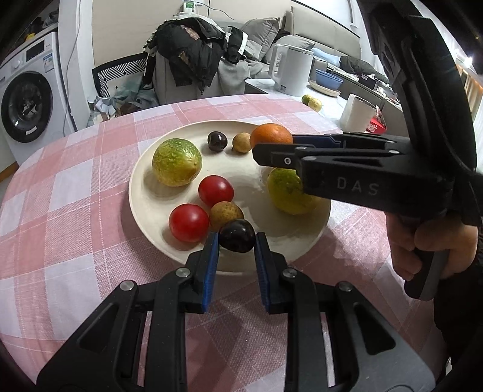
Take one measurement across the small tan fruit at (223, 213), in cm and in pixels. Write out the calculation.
True size ≈ 2.5 cm
Endpoints: (209, 220), (238, 207)
Apparent size = √((238 − 209)² + (220 − 207)²) = 32 px
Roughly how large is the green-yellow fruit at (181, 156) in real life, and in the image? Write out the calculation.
True size ≈ 4.9 cm
Endpoints: (158, 180), (194, 144)
Apparent size = √((194 − 158)² + (180 − 144)²) = 51 px
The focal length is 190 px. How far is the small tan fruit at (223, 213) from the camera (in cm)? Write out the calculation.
Distance from the camera = focal length × true size ÷ apparent size = 190 × 2.5 ÷ 32 = 14.8 cm
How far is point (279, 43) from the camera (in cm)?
121.5
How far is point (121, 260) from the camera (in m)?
0.136
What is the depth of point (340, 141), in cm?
14.9
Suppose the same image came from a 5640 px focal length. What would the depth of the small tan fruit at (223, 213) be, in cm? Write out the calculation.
Distance from the camera = focal length × true size ÷ apparent size = 5640 × 2.5 ÷ 32 = 440.6 cm
